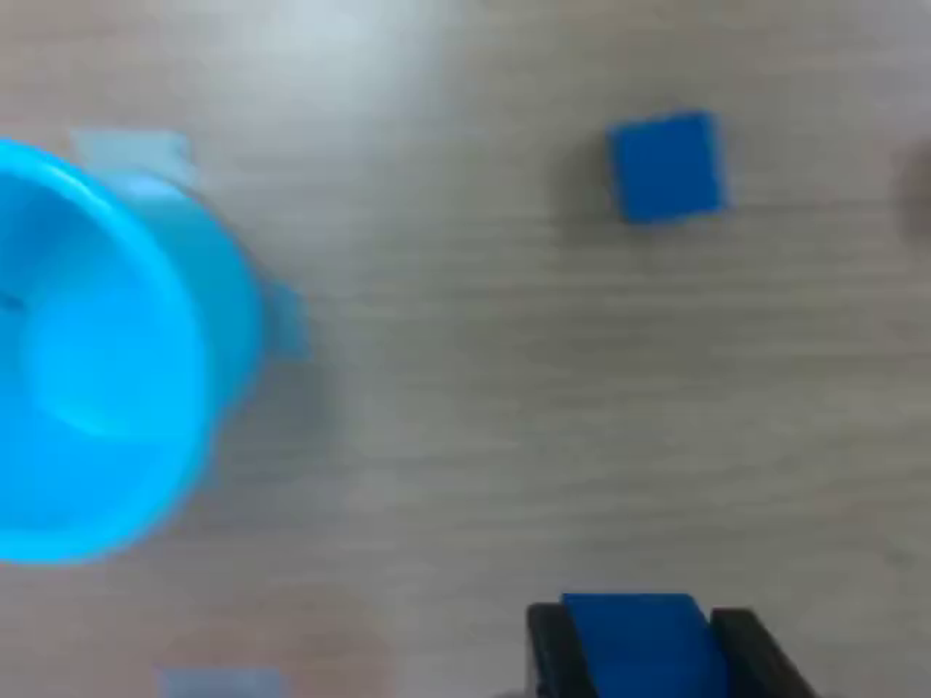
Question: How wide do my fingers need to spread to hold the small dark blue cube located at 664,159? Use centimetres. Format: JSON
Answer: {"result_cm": 2.7}

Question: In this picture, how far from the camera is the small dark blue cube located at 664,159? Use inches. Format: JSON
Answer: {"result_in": 9.2}

